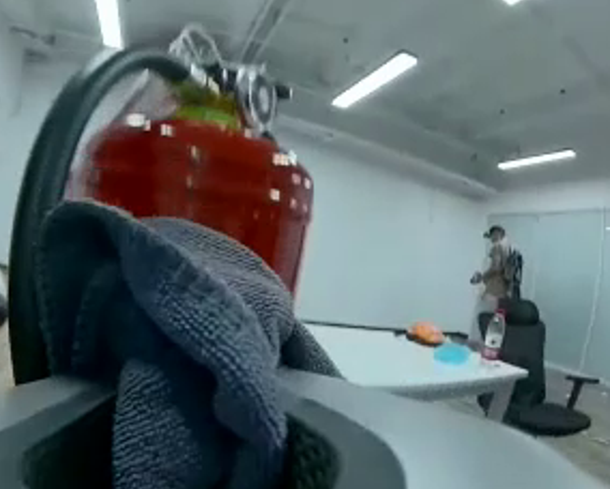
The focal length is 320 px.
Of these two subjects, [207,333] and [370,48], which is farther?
[370,48]

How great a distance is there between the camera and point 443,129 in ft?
17.917

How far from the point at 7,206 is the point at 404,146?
5847mm

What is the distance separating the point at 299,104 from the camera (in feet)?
14.269

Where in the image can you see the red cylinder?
[215,196]

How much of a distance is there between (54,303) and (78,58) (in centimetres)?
491.3

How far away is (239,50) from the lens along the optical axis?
3.499 meters

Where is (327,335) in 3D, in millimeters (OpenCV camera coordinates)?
(101, 376, 1395)

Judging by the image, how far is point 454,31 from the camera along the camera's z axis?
10.770 ft

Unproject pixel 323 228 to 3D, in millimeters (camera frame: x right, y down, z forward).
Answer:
(276, -237, 5022)

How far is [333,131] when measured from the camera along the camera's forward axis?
180.81 inches

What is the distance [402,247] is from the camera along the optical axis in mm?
5642

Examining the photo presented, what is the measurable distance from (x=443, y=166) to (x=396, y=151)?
1.013m

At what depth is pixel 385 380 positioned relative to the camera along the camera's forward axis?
955 mm

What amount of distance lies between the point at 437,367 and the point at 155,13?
392.0 cm

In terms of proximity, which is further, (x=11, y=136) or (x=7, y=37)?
(x=11, y=136)

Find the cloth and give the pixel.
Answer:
[175,367]

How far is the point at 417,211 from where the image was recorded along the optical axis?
577.0 centimetres
